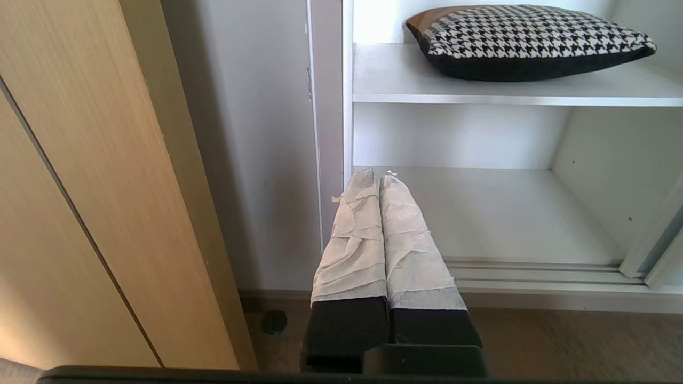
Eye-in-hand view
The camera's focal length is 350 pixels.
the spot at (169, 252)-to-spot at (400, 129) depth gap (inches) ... 34
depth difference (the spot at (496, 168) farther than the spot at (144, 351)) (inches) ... 30
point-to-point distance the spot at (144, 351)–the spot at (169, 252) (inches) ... 11
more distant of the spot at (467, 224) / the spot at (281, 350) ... spot at (467, 224)
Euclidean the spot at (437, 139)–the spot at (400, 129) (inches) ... 6
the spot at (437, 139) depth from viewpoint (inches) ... 49
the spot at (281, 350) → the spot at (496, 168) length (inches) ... 39
